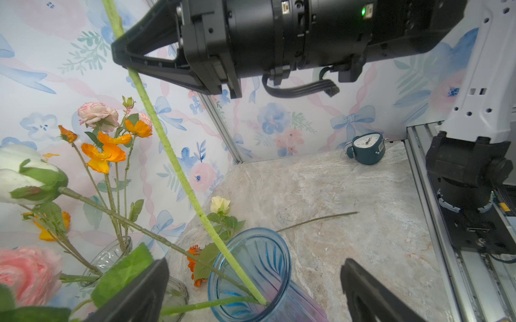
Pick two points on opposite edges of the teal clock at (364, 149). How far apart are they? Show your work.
Physical span ≈ 9.2 cm
Opposite edges: (361, 135), (369, 164)
Apparent span = √((369 - 361)² + (164 - 135)²) = 30 px
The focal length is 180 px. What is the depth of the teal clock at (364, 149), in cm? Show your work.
Depth = focal length × physical span / apparent span = 180 × 9.2 / 30 = 55.2 cm
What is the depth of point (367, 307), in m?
0.076
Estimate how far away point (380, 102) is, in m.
0.575
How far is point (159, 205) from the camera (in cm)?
65.5
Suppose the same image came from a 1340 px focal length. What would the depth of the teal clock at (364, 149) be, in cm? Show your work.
Depth = focal length × physical span / apparent span = 1340 × 9.2 / 30 = 410.9 cm
